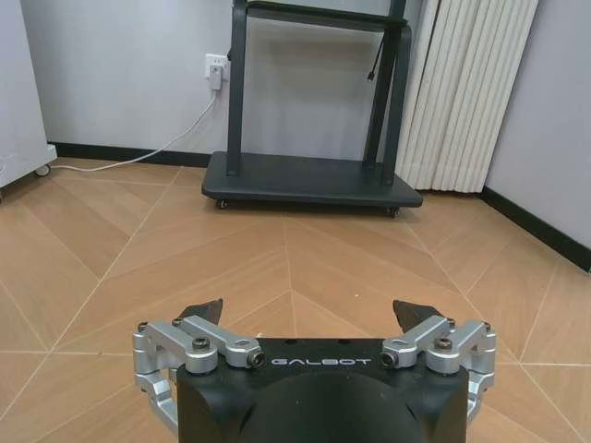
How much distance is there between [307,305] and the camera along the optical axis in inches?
29.13

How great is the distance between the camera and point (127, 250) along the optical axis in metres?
0.863

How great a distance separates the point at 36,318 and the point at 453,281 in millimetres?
882

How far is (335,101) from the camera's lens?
4.680 ft

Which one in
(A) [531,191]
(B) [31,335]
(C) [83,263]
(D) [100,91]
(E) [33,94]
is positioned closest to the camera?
(B) [31,335]

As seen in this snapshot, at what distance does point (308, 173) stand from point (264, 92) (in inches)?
15.29

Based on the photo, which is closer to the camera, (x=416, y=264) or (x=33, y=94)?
(x=416, y=264)

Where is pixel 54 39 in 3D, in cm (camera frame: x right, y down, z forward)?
(-84.1, -65.7, 127.2)

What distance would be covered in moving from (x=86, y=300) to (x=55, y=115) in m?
1.036

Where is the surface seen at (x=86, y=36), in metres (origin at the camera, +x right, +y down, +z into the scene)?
(-0.732, -0.668, 1.275)

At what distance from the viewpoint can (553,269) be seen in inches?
38.96

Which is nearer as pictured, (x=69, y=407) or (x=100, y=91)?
(x=69, y=407)

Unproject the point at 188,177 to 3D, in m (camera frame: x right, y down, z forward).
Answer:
(-0.391, -0.176, 1.372)

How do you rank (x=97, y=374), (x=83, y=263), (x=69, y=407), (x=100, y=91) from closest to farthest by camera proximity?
(x=69, y=407) → (x=97, y=374) → (x=83, y=263) → (x=100, y=91)

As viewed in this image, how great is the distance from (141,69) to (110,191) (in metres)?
0.493

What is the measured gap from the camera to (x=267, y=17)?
1.193 m

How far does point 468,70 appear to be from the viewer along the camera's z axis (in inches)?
49.78

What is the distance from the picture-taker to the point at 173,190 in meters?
1.239

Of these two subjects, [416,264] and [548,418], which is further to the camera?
[416,264]

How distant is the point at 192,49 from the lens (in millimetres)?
1315

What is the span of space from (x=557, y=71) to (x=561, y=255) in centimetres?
58.4

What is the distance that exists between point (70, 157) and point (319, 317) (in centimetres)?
128.0

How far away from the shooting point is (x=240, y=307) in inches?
28.04
